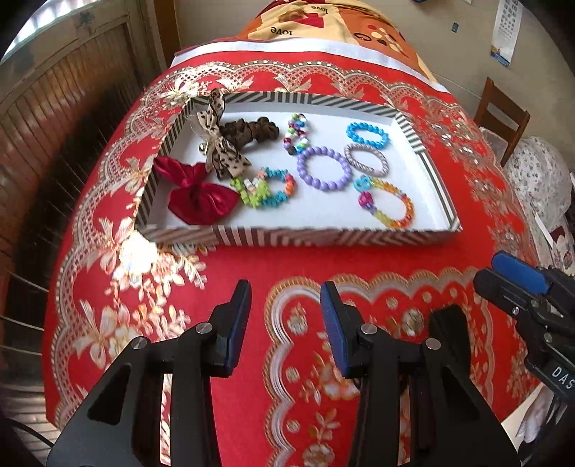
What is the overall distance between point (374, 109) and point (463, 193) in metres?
0.198

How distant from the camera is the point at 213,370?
6.5 centimetres

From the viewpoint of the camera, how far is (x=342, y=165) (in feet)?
0.830

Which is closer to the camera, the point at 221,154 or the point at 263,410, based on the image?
the point at 263,410

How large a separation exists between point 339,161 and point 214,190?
15.2cm

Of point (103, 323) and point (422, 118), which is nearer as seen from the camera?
point (103, 323)

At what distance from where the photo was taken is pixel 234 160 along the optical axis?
22.5 cm

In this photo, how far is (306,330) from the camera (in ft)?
0.571

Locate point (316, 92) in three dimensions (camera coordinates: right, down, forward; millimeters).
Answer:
(59, -262, 345)

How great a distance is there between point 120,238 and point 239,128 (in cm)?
19.5

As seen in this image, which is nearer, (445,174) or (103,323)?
(103,323)

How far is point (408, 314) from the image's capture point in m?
0.181

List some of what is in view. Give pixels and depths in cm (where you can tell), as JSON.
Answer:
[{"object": "brown scrunchie", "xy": [253, 130], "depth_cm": 24.3}, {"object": "blue bead bracelet", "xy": [367, 134]}, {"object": "silver bangle", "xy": [367, 160]}, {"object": "leopard-print ribbon bow", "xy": [221, 151], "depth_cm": 23.2}, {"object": "multicoloured bead strand", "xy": [297, 134]}, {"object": "shallow striped-rim tray", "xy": [323, 237], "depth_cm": 18.6}]

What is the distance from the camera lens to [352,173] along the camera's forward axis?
0.251 metres

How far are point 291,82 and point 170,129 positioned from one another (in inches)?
9.72

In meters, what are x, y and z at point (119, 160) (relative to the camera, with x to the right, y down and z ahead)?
(-0.250, -0.113, 0.253)

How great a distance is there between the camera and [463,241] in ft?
0.733

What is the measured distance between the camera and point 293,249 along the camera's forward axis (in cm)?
20.6
